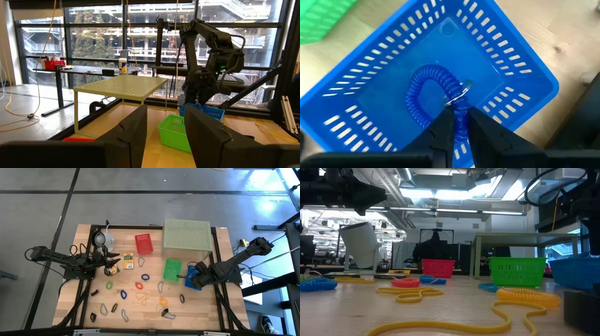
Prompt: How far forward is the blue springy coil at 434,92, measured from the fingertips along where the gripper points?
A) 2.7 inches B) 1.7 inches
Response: A) 2.7 inches

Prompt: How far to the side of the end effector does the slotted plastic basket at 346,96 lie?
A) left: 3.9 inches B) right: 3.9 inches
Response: A) left: 3.9 inches

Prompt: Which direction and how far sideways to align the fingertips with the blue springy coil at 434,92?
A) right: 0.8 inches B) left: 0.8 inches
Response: B) left: 0.8 inches

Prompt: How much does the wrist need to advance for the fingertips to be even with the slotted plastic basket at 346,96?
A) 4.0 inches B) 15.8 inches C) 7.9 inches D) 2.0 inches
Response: D) 2.0 inches

